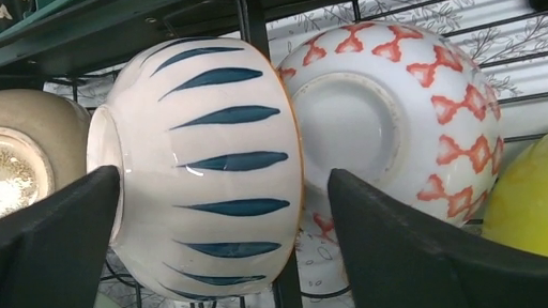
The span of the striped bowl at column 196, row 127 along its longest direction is 10 centimeters.
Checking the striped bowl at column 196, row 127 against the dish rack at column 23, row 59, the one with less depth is the striped bowl.
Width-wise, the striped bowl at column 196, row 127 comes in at 6 centimeters.
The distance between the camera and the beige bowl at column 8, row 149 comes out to 20 centimeters.
